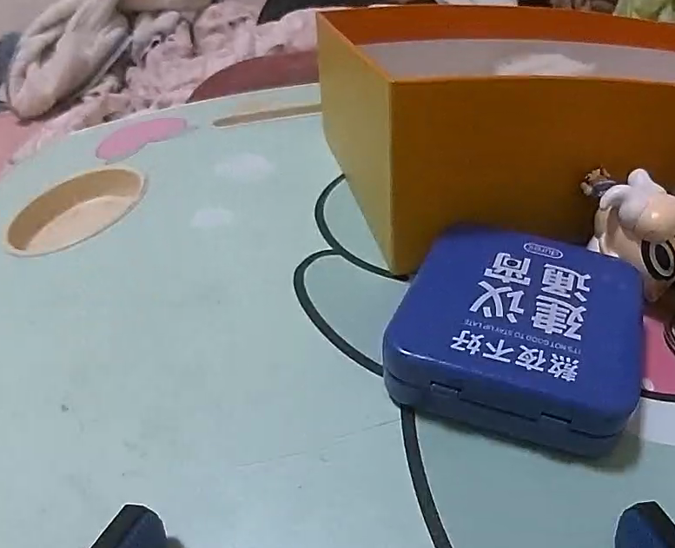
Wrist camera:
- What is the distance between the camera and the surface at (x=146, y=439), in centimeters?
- Its depth is about 13.6 cm.
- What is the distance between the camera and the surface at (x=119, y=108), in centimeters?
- Its depth is about 60.9 cm.
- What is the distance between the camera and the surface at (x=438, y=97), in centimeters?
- Its depth is about 14.5 cm.
